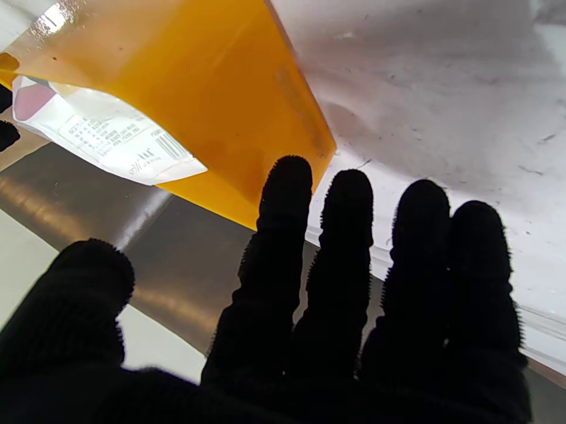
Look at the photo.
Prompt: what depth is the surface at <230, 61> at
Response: From where the picture was taken, the surface at <230, 61> is about 11.4 centimetres away.

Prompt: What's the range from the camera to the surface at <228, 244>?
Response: In camera coordinates, the surface at <228, 244> has a depth of 44.2 centimetres.

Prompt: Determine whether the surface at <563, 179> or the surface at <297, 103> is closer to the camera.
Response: Weighing the surface at <563, 179> against the surface at <297, 103> for camera distance, the nearer is the surface at <563, 179>.

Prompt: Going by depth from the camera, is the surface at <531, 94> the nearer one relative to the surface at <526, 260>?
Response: yes

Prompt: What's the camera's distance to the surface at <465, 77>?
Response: From where the picture was taken, the surface at <465, 77> is about 10.0 centimetres away.

